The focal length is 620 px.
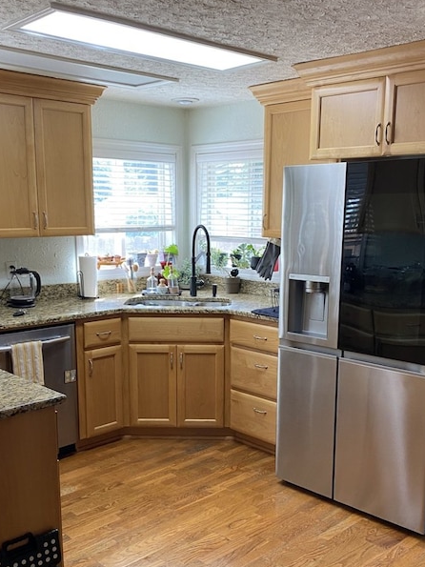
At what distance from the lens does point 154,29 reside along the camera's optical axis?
107 inches

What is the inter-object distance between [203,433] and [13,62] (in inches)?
101

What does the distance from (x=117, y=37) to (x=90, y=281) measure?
1.90 meters

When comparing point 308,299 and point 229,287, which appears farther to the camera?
point 229,287

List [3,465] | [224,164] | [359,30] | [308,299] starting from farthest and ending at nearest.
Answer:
[224,164]
[308,299]
[359,30]
[3,465]

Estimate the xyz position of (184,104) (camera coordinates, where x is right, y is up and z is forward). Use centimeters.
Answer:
(-21, 136, 481)

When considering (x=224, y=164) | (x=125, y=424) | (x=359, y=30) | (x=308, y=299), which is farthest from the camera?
(x=224, y=164)

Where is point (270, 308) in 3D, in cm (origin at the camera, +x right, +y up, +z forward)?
(38, -17, 409)

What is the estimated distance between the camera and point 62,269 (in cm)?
449

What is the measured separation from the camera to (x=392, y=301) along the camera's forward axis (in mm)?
2918

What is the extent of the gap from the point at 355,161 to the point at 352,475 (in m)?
1.64

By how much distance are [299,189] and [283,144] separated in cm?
73

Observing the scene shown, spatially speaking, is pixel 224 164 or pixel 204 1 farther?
pixel 224 164

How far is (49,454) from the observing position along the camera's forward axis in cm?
215

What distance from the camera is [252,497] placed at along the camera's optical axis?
10.9 feet

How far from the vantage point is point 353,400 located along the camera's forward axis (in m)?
3.13

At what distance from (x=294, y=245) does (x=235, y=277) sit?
143 cm

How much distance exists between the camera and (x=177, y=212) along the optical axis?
17.0ft

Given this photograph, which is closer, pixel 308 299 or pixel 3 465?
pixel 3 465

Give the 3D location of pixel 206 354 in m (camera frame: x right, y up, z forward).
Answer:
(-0.04, -0.48, 4.08)

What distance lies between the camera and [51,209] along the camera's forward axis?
4004 millimetres

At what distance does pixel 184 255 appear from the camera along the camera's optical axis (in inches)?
206

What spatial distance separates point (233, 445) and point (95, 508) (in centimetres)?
118
